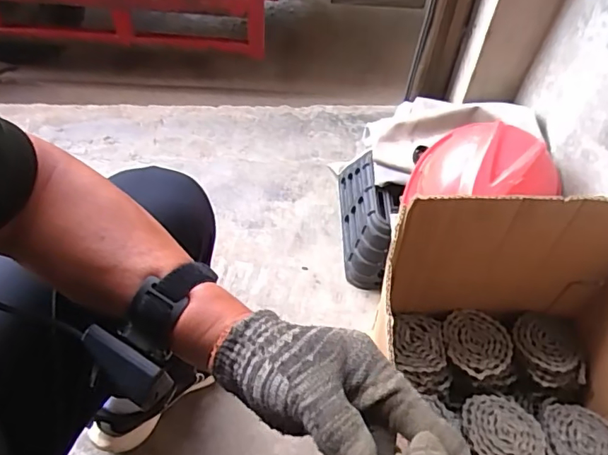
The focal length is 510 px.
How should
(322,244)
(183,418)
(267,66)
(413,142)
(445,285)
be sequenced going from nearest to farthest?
1. (445,285)
2. (183,418)
3. (413,142)
4. (322,244)
5. (267,66)

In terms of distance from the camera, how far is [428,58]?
1011mm

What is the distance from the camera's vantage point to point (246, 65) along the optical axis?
58.65 inches

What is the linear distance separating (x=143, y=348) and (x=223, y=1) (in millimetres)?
1072

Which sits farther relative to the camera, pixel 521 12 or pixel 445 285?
pixel 521 12

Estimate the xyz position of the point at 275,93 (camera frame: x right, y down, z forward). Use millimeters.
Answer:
(-82, -386, 1481)

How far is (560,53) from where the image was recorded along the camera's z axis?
81.2cm

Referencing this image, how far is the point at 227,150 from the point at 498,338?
2.221 ft

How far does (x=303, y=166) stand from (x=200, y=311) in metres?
0.77

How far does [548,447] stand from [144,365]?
1.760 feet

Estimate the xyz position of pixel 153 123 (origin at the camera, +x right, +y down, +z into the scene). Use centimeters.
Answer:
(-33.7, -23.4, 115.3)

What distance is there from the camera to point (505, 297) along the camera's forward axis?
71.1cm

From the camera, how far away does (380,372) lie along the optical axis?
326 millimetres

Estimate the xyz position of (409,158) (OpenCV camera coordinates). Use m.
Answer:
(0.179, -0.116, 0.869)

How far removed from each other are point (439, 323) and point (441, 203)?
249mm

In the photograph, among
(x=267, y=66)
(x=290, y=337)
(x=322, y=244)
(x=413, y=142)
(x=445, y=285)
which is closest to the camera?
(x=290, y=337)

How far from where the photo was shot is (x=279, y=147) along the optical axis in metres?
1.12

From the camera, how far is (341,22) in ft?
5.71

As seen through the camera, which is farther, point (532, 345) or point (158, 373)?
point (532, 345)

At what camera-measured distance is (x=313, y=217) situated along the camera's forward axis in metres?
1.02

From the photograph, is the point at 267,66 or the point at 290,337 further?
the point at 267,66

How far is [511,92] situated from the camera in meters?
0.95

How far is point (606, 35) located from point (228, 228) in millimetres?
686
